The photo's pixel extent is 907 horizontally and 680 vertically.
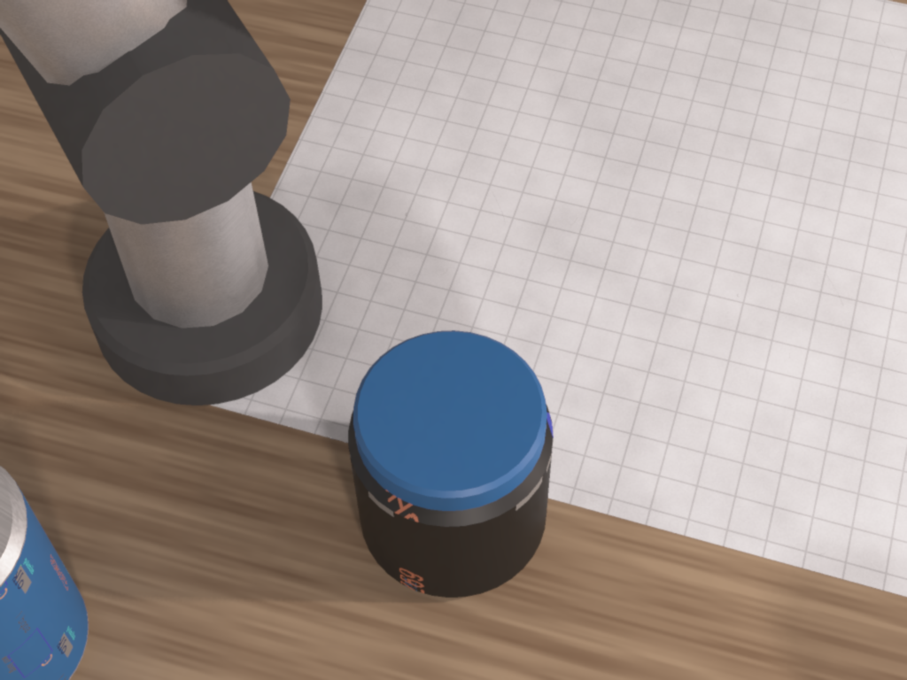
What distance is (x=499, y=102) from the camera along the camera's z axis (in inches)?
31.05

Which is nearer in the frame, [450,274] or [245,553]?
[245,553]

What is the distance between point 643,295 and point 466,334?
0.512ft

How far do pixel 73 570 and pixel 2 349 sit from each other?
0.128 meters

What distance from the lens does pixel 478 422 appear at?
22.36 inches

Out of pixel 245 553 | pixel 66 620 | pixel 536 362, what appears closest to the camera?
pixel 66 620

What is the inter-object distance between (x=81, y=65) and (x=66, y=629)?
0.757 ft

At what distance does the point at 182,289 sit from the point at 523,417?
0.174m

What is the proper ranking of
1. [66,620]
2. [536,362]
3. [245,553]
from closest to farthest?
[66,620]
[245,553]
[536,362]

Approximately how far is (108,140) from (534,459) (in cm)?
20.2

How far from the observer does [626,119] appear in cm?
78.0

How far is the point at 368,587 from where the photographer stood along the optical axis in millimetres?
635

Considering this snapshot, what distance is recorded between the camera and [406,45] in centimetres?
81.3

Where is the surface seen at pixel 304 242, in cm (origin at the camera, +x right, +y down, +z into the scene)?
(-7.2, -4.7, 69.5)

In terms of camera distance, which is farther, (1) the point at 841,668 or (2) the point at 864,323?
(2) the point at 864,323

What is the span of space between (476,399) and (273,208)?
0.612 ft

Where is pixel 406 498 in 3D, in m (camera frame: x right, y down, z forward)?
(-0.018, 0.062, 0.562)

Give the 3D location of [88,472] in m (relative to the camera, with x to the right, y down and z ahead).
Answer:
(-0.169, 0.061, 0.668)

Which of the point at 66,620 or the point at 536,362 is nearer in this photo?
the point at 66,620

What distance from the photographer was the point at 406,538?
58.5 centimetres

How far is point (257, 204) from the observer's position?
0.708 meters

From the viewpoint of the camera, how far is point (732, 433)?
0.674 m

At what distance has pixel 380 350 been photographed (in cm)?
70.2
